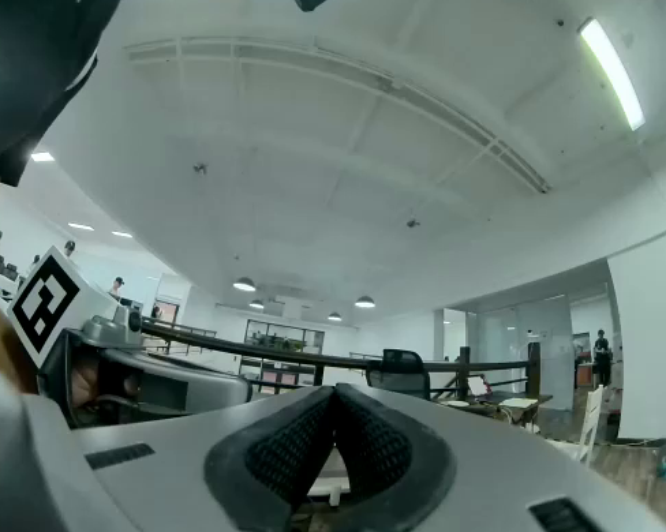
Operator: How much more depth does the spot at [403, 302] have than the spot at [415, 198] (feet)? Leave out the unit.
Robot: 6.4
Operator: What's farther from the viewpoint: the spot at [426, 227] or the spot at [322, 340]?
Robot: spot at [322, 340]
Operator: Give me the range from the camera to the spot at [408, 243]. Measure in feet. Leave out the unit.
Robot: 14.5
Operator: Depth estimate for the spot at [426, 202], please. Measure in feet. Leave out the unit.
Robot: 10.7
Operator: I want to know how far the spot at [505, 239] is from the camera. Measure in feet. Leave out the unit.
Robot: 9.0
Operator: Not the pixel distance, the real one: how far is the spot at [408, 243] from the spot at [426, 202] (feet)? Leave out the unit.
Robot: 4.3
